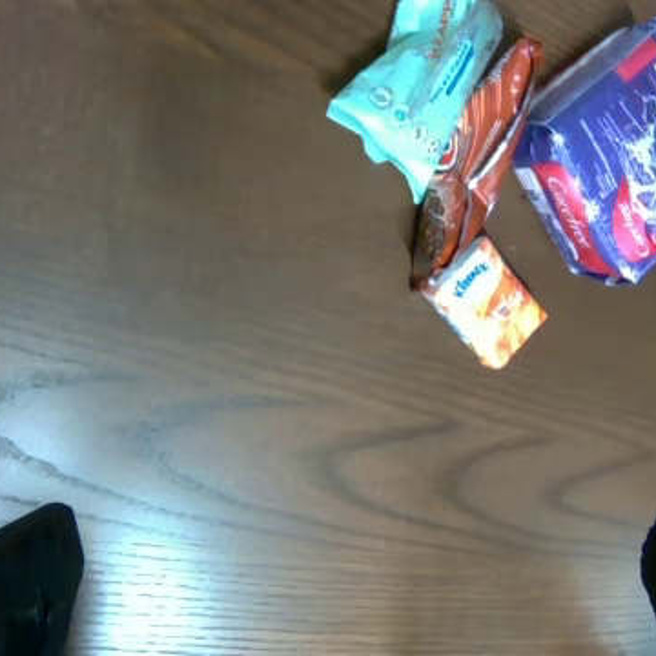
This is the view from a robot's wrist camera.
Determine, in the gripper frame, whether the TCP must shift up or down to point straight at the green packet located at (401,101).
up
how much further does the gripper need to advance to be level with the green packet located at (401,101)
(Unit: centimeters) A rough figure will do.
28 cm
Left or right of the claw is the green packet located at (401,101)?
right
